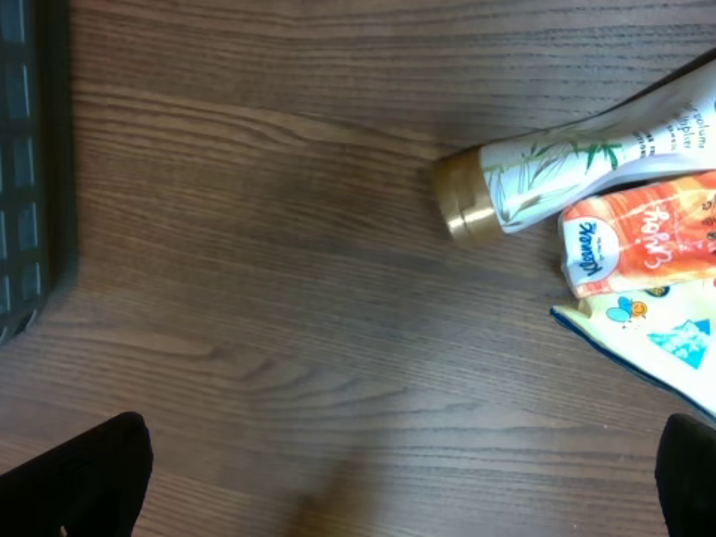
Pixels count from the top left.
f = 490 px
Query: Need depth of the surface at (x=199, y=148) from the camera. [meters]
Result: 0.304 m
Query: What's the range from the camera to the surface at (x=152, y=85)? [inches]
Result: 11.7 in
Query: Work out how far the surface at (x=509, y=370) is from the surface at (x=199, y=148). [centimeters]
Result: 23.8 cm
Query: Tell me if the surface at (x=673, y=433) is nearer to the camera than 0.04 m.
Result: nope
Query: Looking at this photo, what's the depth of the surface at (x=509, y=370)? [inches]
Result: 12.0 in
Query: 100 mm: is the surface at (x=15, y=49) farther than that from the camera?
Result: yep
